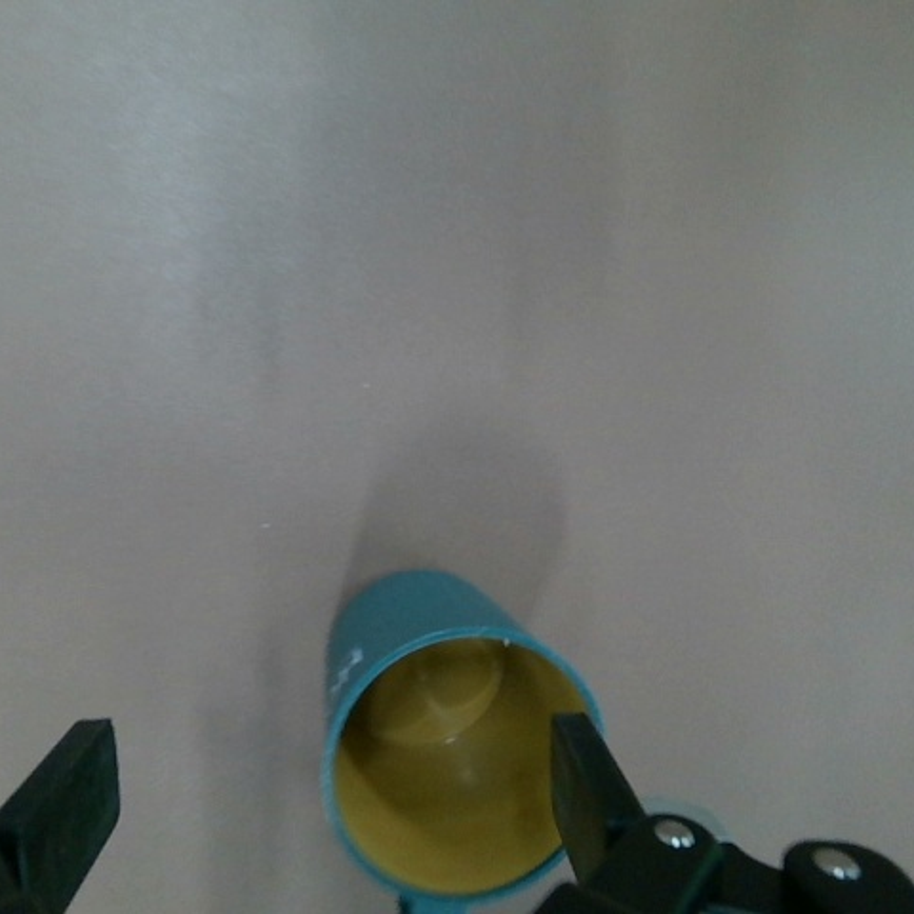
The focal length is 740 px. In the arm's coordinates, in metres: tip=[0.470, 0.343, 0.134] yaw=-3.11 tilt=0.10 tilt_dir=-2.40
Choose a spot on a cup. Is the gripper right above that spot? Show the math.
Cup: at (444, 694)
Spot straight below the gripper: (329, 597)
Offset right in the image ≈ 0.043 m
Offset up in the image ≈ -0.036 m
Image right, in the arm's axes = (cos(yaw), sin(yaw)) = (cos(-3.11), sin(-3.11)) = (-1.000, -0.032)
Image up, in the arm's axes = (-sin(yaw), cos(yaw)) = (0.032, -1.000)
Move = offset right * image right + offset up * image up = 0.043 * (-1.000, -0.032) + (-0.036) * (0.032, -1.000) = (-0.044, 0.035) m
New position = tip + move = (0.470, 0.343) + (-0.044, 0.035) = (0.426, 0.378) m
Length of the move = sqrt((-0.044)^2 + 0.035^2) = 0.056 m
Lined up (within 0.02 m)? 0.056 >= 0.02, so no
